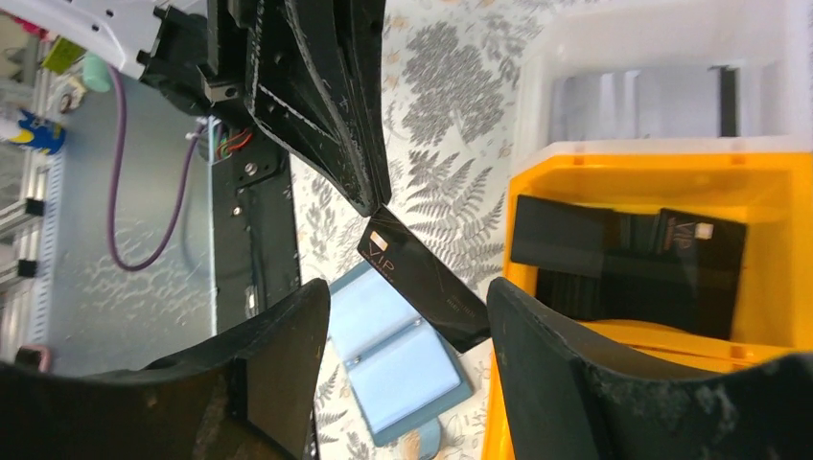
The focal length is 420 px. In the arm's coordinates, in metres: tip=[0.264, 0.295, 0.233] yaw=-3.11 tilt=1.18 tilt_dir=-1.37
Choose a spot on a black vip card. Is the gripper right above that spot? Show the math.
Black vip card: at (413, 270)
Spot straight below the gripper: (454, 301)
Gap right in the picture ~ -0.019 m
Gap up in the picture ~ 0.016 m
Picture right, in the arm's axes = (cos(yaw), sin(yaw)) = (cos(-3.11), sin(-3.11)) = (-1.000, -0.032)
Picture up, in the arm's axes = (-sin(yaw), cos(yaw)) = (0.032, -1.000)
Move = gap right * picture right + gap up * picture up = -0.019 * (-1.000, -0.032) + 0.016 * (0.032, -1.000) = (0.020, -0.015) m
New position = tip + move = (0.264, 0.295) + (0.020, -0.015) = (0.284, 0.280) m
Distance to move = sqrt(0.020**2 + (-0.015)**2) = 0.025 m
Lined up (within 0.02 m)? 0.025 >= 0.02, so no
